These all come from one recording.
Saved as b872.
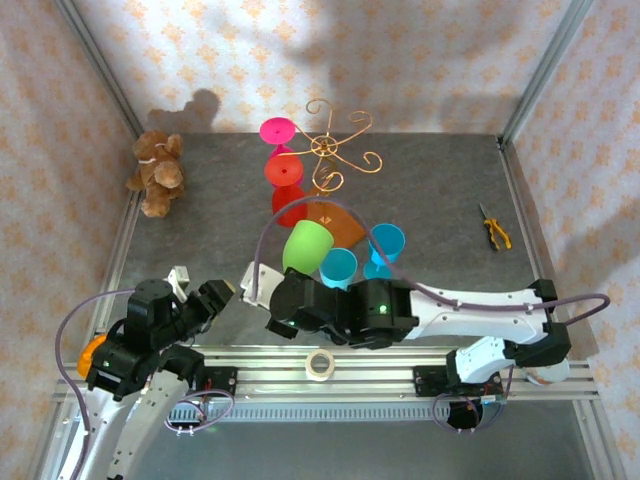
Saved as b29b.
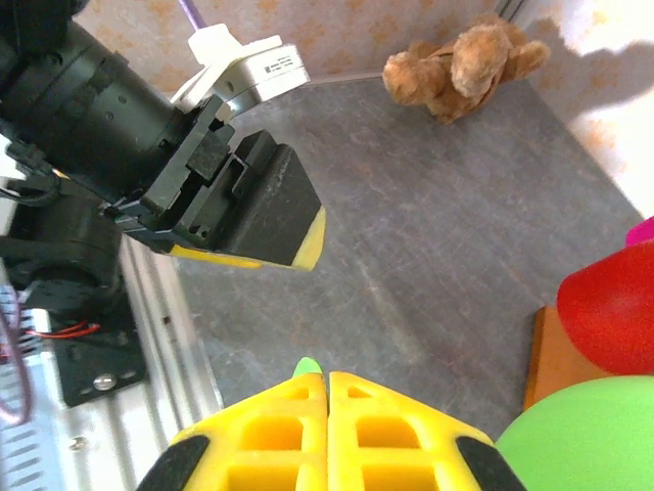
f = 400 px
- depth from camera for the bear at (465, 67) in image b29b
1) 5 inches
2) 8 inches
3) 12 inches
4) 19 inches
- 4)
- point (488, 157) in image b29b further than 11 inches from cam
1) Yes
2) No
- 1)
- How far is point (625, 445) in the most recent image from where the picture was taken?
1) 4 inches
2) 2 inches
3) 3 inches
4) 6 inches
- 1)
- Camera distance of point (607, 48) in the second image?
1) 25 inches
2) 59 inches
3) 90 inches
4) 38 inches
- 1)
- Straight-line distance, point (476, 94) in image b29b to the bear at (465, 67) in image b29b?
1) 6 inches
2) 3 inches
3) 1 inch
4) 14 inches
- 2)
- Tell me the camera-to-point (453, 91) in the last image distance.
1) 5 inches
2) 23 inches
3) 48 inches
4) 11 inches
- 2)
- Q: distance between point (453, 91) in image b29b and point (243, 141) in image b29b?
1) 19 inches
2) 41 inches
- 1)
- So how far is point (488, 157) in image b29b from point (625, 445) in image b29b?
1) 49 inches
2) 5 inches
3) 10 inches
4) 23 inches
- 4)
